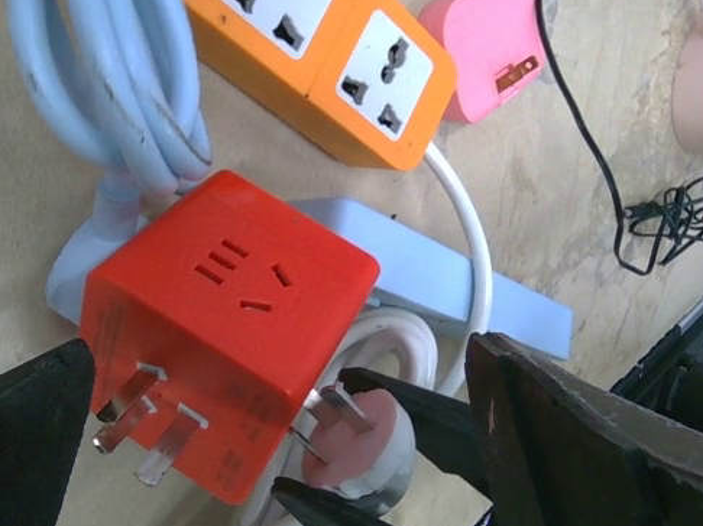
1. If someone wants the gripper to touch the pink adapter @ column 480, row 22, which way, left or right, should they move it in the camera's view?
Options: left | right
right
2. Seen from the camera, which direction should I sweep my arm to get from the pink adapter over to the red cube socket: right or left?
Options: right | left
left
3. Imagine showing someone this image flipped left-to-right; which object would they see farther right, the pale blue power strip or the red cube socket?
Options: the red cube socket | the pale blue power strip
the red cube socket
4. Tearing strips off a print of this image starting at its top, which of the pink adapter or the red cube socket is torn away first?
Options: the pink adapter | the red cube socket
the pink adapter
